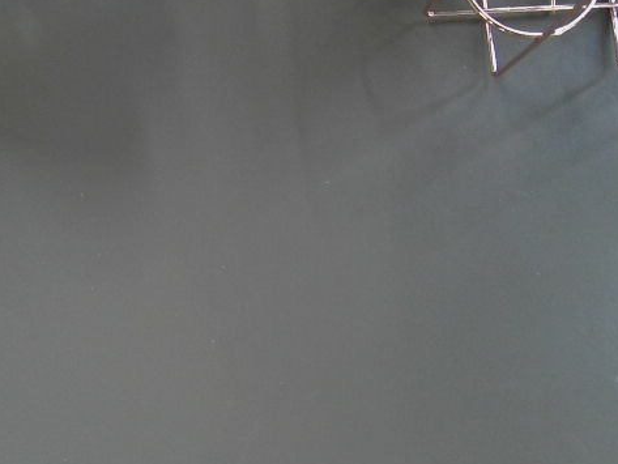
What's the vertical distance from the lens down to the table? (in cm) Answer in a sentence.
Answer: The camera is at 38.4 cm.
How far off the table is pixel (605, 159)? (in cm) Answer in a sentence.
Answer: Its height is 0.0 cm.
